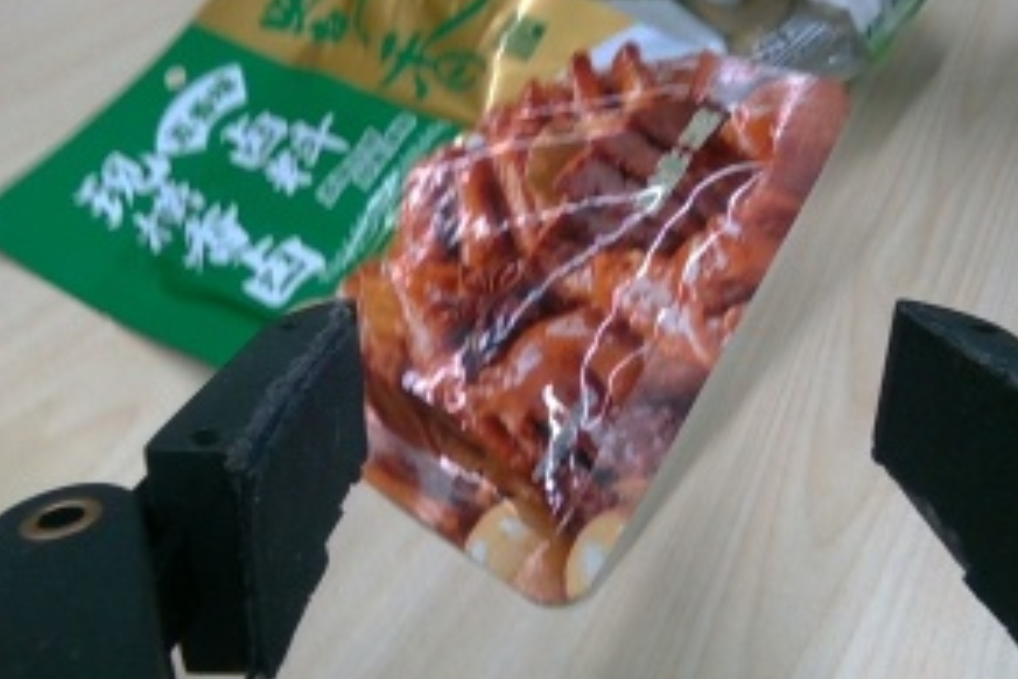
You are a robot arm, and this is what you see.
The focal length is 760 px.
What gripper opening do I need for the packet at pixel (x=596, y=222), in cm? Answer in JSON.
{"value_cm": 10.0}
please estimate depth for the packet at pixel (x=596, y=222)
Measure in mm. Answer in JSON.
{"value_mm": 207}
